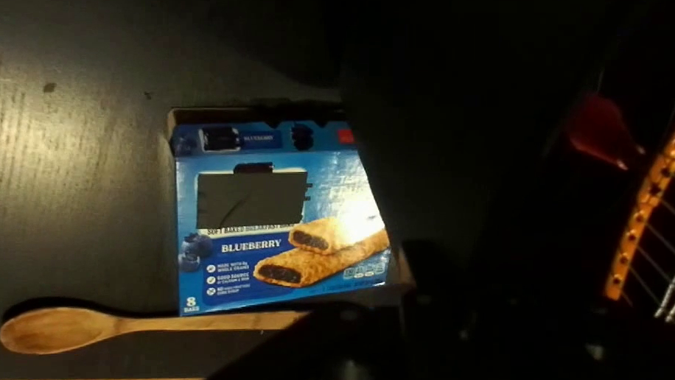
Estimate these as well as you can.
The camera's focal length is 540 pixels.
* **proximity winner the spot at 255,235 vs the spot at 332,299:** the spot at 255,235
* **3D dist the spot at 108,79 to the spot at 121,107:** 2.1 centimeters
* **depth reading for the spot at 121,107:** 40.2 centimeters
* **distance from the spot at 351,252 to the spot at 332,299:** 6.7 centimeters
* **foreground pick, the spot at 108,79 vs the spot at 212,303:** the spot at 108,79
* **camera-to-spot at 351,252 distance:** 48.9 centimeters
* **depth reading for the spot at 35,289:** 43.1 centimeters
